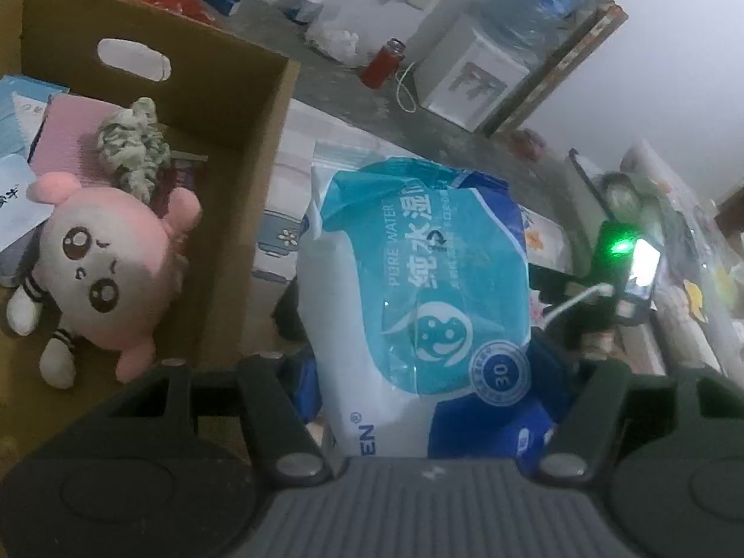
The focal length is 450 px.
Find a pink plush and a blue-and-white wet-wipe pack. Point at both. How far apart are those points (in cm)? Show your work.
Pink plush: pixel (110, 264), depth ~ 17.6 cm
Blue-and-white wet-wipe pack: pixel (413, 261), depth ~ 12.4 cm
Offset in the image plane ~ 15.1 cm
Depth offset = 17.6 - 12.4 = 5.2 cm
Distance = sqrt(offset in the image plane**2 + depth offset**2) = sqrt(15.1**2 + 5.2**2) = 16.0 cm
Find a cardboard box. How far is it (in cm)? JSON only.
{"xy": [223, 102], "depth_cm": 34.5}
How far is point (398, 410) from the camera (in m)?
0.109
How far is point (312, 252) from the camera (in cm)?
12.6
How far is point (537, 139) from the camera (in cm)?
200.0
